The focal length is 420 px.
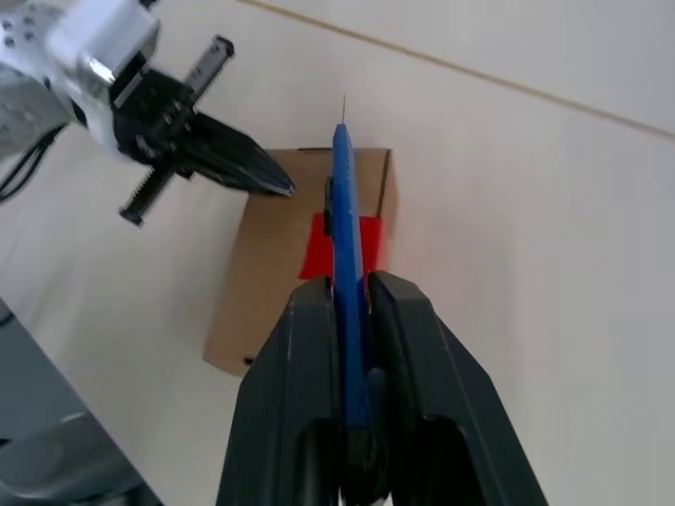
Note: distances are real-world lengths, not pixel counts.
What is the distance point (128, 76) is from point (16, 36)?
7.5 centimetres

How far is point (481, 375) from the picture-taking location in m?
0.064

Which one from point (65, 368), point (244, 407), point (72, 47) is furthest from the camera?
point (65, 368)

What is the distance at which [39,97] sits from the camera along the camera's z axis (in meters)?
0.234

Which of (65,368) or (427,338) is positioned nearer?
(427,338)

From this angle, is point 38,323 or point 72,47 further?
point 38,323

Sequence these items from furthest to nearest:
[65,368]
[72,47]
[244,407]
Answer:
[65,368]
[72,47]
[244,407]

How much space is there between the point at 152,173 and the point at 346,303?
7.65 inches

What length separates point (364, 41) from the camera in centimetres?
36.4

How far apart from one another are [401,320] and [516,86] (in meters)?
0.290

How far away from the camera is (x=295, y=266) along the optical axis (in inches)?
8.64

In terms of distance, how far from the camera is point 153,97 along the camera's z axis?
8.33 inches

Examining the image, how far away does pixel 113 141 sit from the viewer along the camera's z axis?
235mm

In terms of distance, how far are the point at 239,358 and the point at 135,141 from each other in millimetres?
130

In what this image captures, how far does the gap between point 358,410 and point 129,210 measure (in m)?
0.212

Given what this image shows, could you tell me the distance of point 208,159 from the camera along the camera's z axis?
0.745 feet

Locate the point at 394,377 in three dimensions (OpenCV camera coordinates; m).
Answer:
(0.010, 0.020, 0.065)

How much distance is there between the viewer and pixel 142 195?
23.4cm

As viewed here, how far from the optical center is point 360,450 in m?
0.062

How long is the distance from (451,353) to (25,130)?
293 millimetres

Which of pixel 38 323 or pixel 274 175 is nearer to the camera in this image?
pixel 274 175

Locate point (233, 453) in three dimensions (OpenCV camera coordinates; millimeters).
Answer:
(-13, 27, 56)

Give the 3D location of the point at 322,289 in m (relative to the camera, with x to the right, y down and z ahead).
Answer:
(-0.002, 0.008, 0.086)
